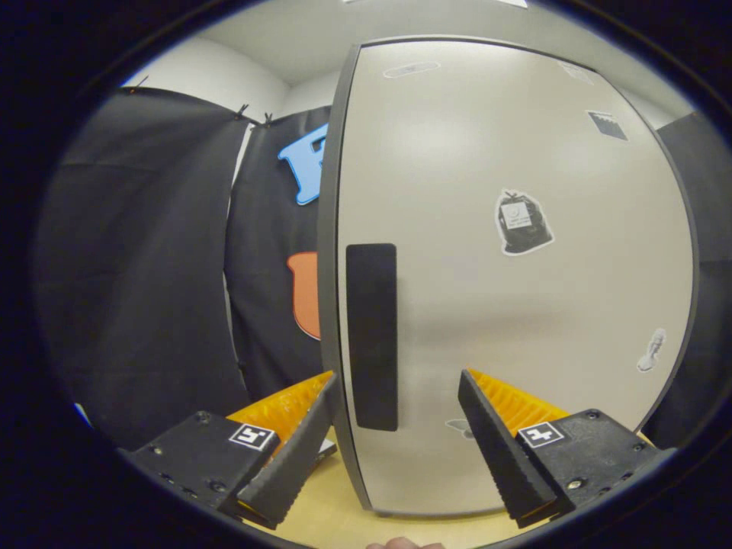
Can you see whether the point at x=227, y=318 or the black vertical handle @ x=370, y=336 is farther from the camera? point at x=227, y=318
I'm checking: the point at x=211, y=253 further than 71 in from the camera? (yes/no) No.
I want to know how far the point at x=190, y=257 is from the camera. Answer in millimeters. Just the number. 677
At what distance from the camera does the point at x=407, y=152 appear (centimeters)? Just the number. 17.2
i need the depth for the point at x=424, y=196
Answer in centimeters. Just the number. 16.8
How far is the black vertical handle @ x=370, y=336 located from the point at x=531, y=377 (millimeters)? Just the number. 129
